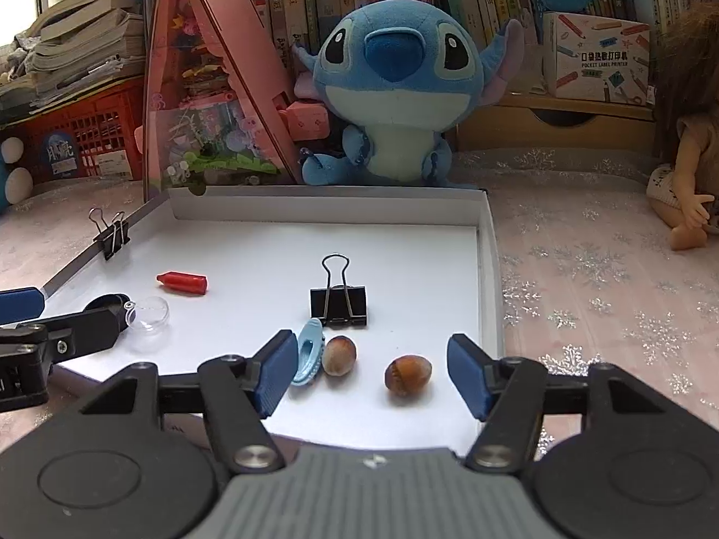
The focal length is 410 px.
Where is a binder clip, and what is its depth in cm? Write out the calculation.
Pixel: (340, 306)
Edge pixels: (310, 291), (364, 289)
Apparent size = sqrt((364 - 310)**2 + (291 - 289)**2) = 54 px
Real size ~ 3.3 cm
Depth = focal length * real size / apparent size = 410 * 3.3 / 54 = 25.1 cm
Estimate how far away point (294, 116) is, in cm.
36.7
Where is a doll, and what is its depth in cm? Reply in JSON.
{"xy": [709, 182], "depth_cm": 30.0}
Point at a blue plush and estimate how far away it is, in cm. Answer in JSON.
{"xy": [398, 67], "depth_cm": 29.7}
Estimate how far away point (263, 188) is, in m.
0.349
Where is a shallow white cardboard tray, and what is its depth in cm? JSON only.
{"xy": [422, 249], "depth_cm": 30.4}
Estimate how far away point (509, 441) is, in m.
0.060
